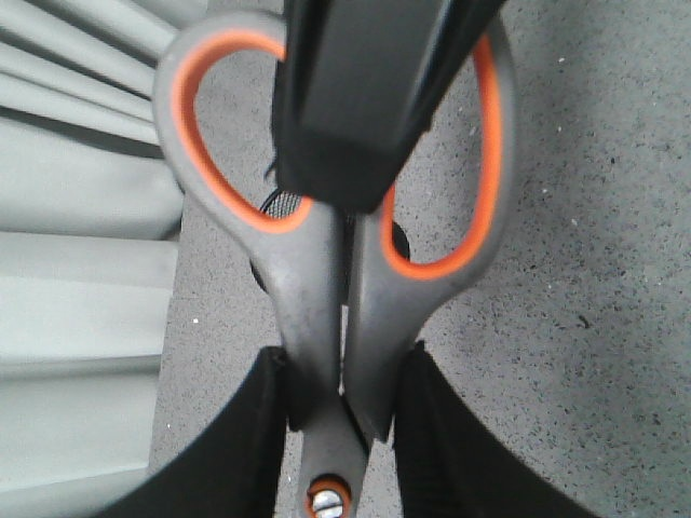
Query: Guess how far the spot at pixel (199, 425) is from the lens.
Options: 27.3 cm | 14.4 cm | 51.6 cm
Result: 51.6 cm
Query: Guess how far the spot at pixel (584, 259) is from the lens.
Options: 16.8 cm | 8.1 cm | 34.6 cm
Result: 34.6 cm
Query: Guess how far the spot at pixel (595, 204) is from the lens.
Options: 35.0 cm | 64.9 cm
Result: 35.0 cm
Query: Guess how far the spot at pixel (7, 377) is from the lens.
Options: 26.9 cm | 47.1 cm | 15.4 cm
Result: 47.1 cm
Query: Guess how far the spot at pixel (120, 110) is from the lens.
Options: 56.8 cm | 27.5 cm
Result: 56.8 cm
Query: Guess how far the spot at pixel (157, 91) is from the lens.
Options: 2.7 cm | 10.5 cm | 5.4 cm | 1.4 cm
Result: 10.5 cm
